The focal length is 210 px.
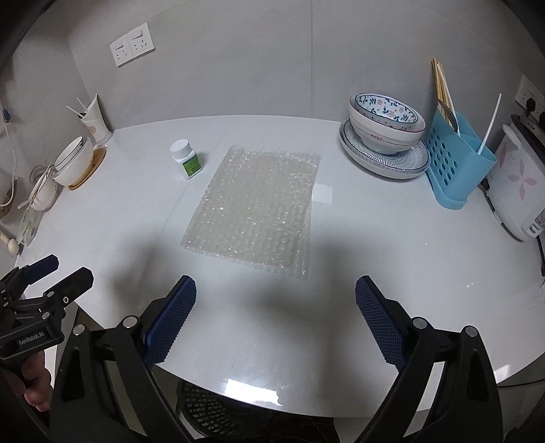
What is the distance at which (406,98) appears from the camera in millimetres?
330

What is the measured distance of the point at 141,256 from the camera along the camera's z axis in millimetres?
287

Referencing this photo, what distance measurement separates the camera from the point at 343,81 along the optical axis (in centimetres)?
35.0

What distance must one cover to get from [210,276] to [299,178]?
21.0 centimetres

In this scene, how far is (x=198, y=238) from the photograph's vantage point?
29.7 cm

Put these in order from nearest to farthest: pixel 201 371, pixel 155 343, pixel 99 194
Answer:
1. pixel 155 343
2. pixel 201 371
3. pixel 99 194

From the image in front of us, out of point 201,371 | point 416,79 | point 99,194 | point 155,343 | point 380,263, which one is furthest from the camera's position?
point 99,194

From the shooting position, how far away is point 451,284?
225mm

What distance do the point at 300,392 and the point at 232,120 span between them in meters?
0.550

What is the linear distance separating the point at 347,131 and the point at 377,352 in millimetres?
375

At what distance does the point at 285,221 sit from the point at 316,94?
302 mm

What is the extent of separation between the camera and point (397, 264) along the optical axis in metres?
0.254

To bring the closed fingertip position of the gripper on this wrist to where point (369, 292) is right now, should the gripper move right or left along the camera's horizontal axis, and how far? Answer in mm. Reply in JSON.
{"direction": "right", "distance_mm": 44}

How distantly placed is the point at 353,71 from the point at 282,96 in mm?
169

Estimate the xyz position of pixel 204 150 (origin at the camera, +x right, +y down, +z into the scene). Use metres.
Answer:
(-0.156, -0.155, 0.415)

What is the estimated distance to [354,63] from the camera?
307 mm

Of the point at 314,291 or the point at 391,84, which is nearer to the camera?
the point at 314,291

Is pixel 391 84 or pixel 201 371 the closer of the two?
pixel 201 371

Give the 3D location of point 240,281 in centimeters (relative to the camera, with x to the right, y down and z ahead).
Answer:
(-4.7, 7.6, 25.9)

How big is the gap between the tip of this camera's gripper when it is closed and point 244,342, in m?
0.143

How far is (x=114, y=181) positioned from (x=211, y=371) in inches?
18.90

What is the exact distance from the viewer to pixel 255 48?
322mm

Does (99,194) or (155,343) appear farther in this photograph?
(99,194)

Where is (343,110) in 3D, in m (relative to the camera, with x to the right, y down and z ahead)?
(0.148, -0.252, 0.410)

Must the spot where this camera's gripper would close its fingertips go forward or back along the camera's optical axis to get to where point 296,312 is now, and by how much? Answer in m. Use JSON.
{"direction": "forward", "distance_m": 0.105}

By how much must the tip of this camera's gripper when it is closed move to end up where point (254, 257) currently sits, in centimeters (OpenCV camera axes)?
(-3.1, 1.0, 14.7)

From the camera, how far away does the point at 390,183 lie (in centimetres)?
33.3
